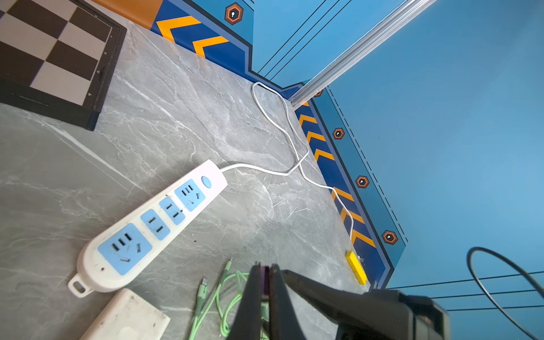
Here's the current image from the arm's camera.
Query: closer one? the spot at pixel (x=232, y=46) / the spot at pixel (x=369, y=101)
Result: Looks like the spot at pixel (x=232, y=46).
Query: Which lies at a shorter distance from the camera: the spot at pixel (x=284, y=204) or the power strip located at (x=150, y=227)?
Result: It looks like the power strip located at (x=150, y=227) is nearer.
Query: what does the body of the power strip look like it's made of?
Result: White and blue plastic
Query: Given the spot at pixel (x=80, y=302) and the spot at pixel (x=363, y=47), return the one closer to the camera.
Result: The spot at pixel (x=80, y=302) is closest.
Query: So how far away from us is the spot at pixel (x=491, y=237) in this picture? [mm]
Result: Estimated at 537 millimetres.
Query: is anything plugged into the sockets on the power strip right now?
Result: No, the sockets on the power strip are all empty.
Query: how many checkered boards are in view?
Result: There is one checkered board, partly in view.
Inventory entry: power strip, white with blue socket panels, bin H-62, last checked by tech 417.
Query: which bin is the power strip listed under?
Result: The power strip is listed under bin H-62.
